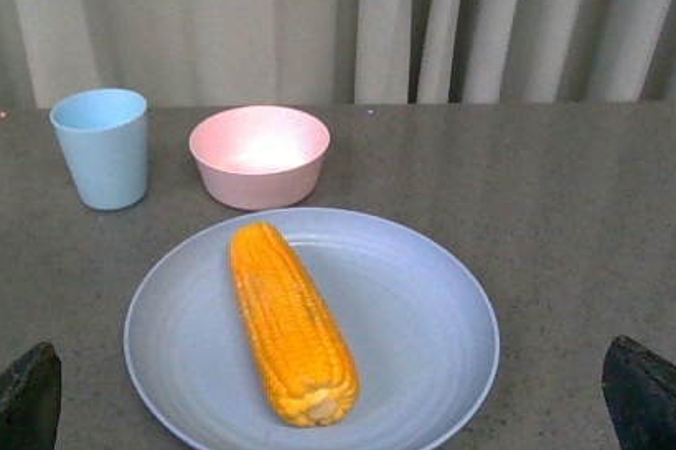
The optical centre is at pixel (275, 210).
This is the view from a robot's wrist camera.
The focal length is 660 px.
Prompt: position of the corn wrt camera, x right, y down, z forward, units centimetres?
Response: (1.4, 7.9, 35.0)

